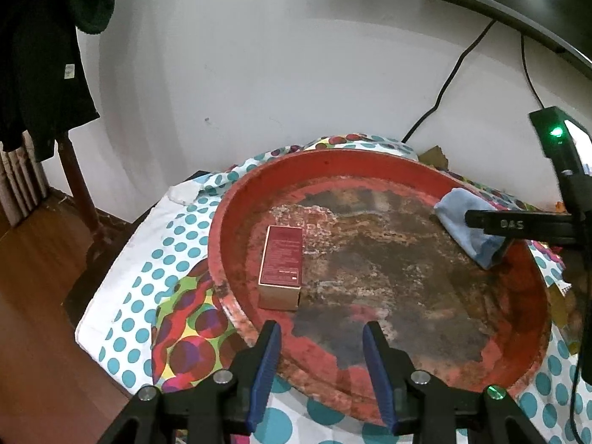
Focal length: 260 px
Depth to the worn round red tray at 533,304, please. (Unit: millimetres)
Around 187 millimetres.
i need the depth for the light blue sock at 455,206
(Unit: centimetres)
Roughly 26 centimetres.
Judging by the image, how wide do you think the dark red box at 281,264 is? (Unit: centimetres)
My estimate is 3 centimetres.
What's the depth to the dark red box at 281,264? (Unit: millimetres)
Approximately 178 millimetres.
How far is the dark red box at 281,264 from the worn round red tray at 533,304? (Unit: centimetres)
Roughly 24 centimetres in a straight line.
